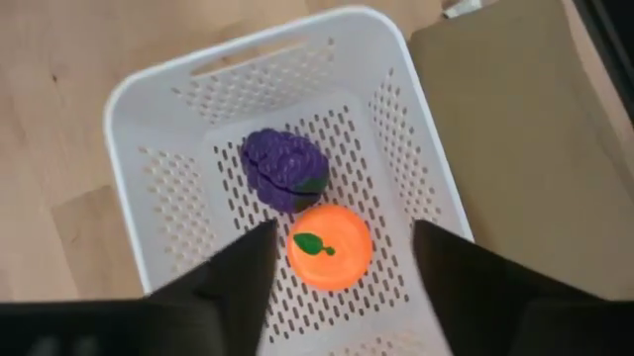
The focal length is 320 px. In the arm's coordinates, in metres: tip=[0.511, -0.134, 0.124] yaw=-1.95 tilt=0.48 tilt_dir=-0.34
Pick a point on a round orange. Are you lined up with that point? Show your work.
Round orange: at (330, 247)
Spot straight below the gripper: (340, 231)
Error right in the picture ≈ -0.006 m
Error up in the picture ≈ -0.009 m
Picture right, in the arm's axes = (cos(yaw), sin(yaw)) = (cos(-1.95), sin(-1.95)) = (-0.370, -0.929)
Picture up, in the arm's axes = (-sin(yaw), cos(yaw)) = (0.929, -0.370)
Move = error right × picture right + error up × picture up = -0.006 × (-0.370, -0.929) + (-0.009) × (0.929, -0.370) = (-0.006, 0.009) m
New position = tip + move = (0.511, -0.134) + (-0.006, 0.009) = (0.505, -0.125) m
Distance to move = √((-0.006)² + 0.009²) = 0.011 m
Lined up (within 0.02 m)? 0.011 < 0.02, so yes
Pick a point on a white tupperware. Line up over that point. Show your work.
White tupperware: at (139, 188)
Spot straight below the gripper: (340, 231)
Error right in the picture ≈ -0.100 m
Error up in the picture ≈ 0.021 m
Picture right, in the arm's axes = (cos(yaw), sin(yaw)) = (cos(-1.95), sin(-1.95)) = (-0.370, -0.929)
Picture up, in the arm's axes = (-sin(yaw), cos(yaw)) = (0.929, -0.370)
Move = error right × picture right + error up × picture up = -0.100 × (-0.370, -0.929) + 0.021 × (0.929, -0.370) = (0.057, 0.085) m
New position = tip + move = (0.511, -0.134) + (0.057, 0.085) = (0.568, -0.049) m
Distance to move = √(0.057² + 0.085²) = 0.102 m
Lined up before the move (within 0.02 m)? 0.102 ≥ 0.02, so no
